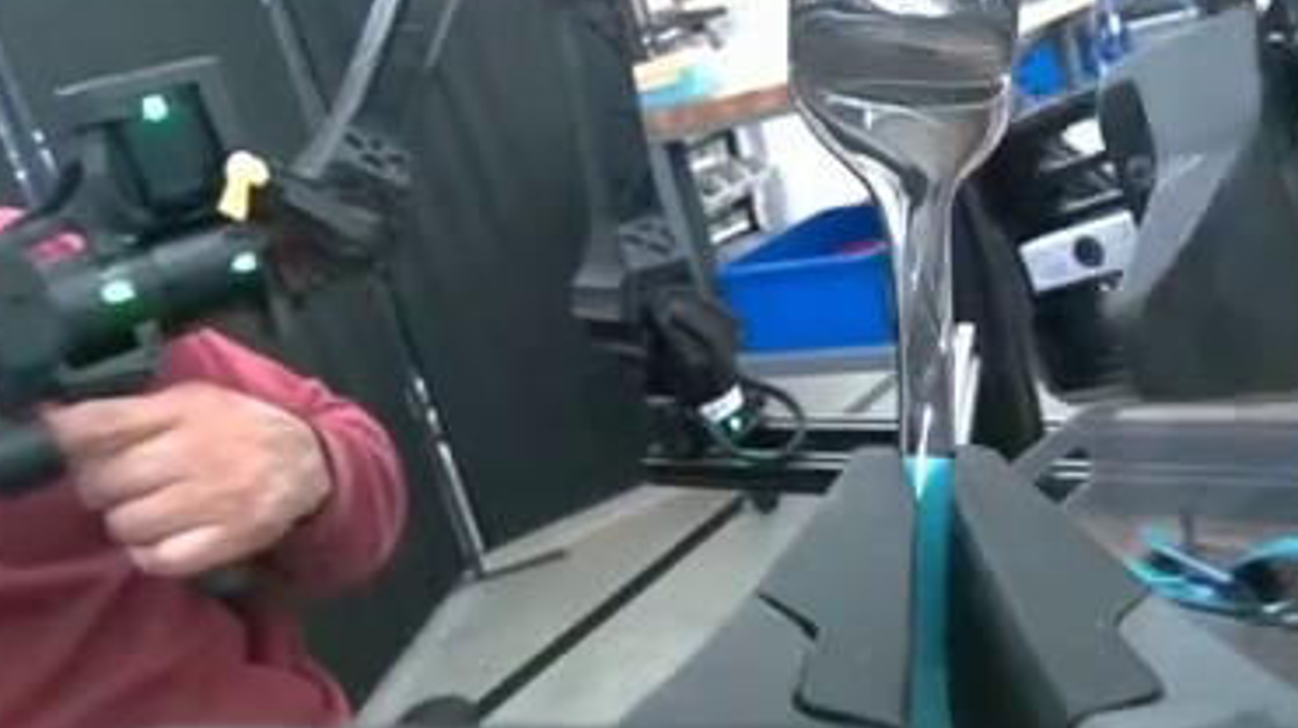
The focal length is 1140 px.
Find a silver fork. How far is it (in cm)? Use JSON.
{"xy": [900, 26], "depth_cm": 11.5}
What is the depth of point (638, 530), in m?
2.783
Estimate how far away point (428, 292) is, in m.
2.622
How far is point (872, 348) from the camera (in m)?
2.331
